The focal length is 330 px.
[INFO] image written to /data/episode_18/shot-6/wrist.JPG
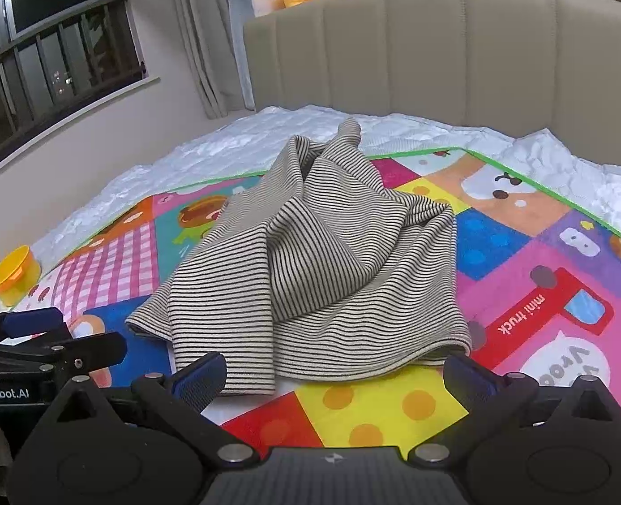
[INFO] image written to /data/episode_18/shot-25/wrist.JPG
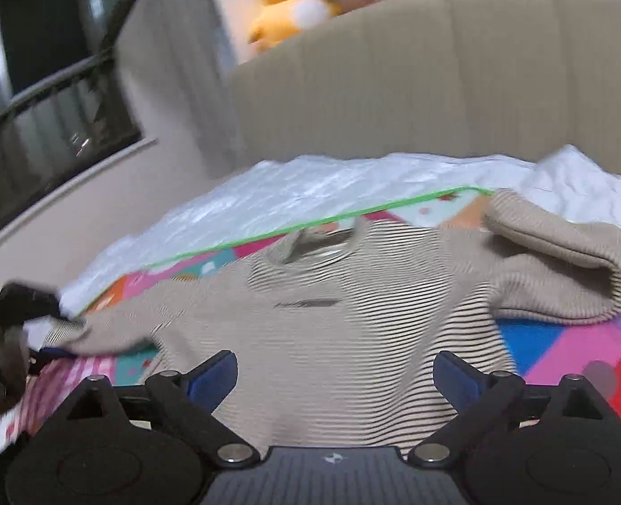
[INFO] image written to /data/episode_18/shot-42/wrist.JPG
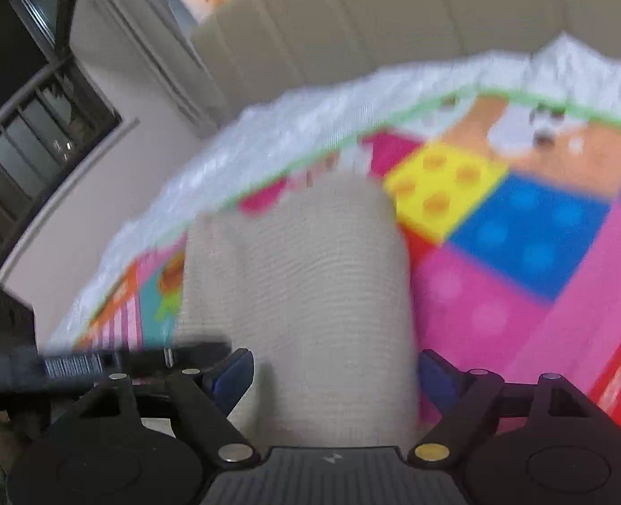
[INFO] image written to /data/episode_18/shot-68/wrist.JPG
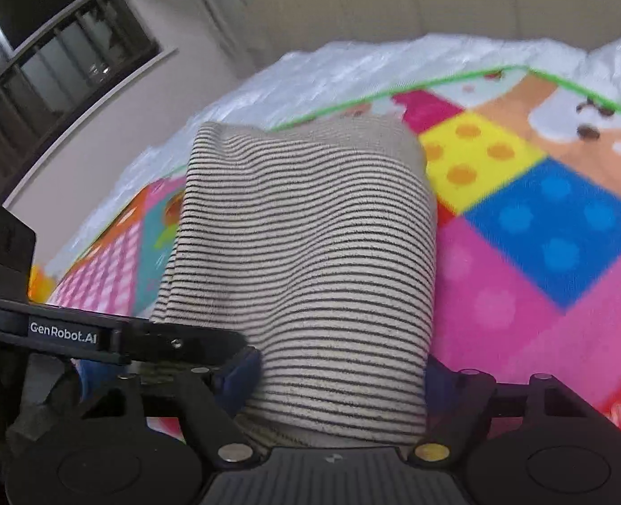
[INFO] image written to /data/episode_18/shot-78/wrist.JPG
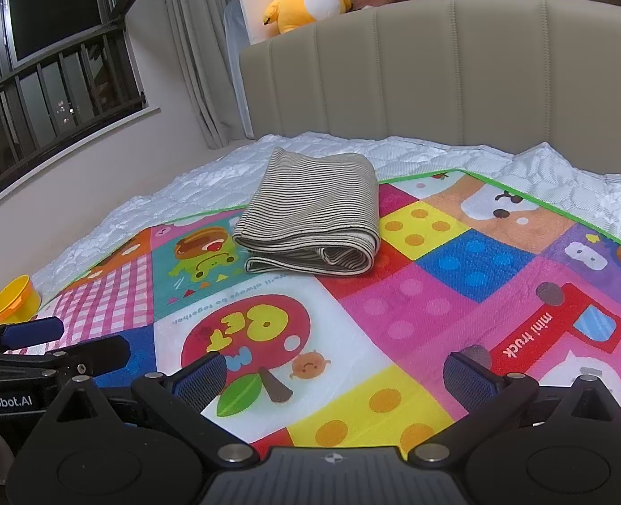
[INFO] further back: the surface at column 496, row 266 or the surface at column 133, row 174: The surface at column 133, row 174
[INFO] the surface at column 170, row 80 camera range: 185.6 centimeters
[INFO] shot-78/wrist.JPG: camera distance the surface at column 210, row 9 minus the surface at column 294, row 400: 135.3 centimeters
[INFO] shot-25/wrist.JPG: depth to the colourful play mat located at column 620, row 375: 13.6 centimeters
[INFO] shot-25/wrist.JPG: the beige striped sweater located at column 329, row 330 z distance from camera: 26.1 centimeters
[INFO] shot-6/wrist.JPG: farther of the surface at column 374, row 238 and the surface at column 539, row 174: The surface at column 539, row 174
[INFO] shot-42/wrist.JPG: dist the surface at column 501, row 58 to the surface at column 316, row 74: 39.3 centimeters
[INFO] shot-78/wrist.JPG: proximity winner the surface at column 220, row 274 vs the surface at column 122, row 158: The surface at column 220, row 274
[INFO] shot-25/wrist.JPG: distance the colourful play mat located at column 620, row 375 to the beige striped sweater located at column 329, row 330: 21.7 centimeters
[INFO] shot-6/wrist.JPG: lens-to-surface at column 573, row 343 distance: 20.0 centimeters
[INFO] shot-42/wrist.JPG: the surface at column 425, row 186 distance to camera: 27.8 centimeters
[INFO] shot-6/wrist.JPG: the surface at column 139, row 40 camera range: 150.7 centimeters
